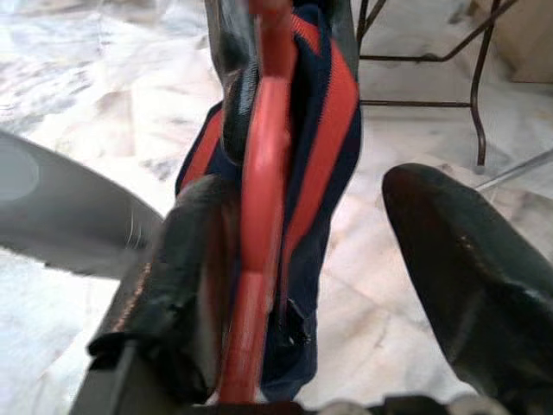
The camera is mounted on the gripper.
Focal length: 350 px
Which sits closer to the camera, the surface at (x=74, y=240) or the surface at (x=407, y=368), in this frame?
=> The surface at (x=74, y=240) sits closer.
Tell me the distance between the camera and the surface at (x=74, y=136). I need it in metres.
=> Roughly 1.109 metres.
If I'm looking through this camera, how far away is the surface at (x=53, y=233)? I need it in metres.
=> It's 0.271 metres away.
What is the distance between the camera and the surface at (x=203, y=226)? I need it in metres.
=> 0.066 metres or so.
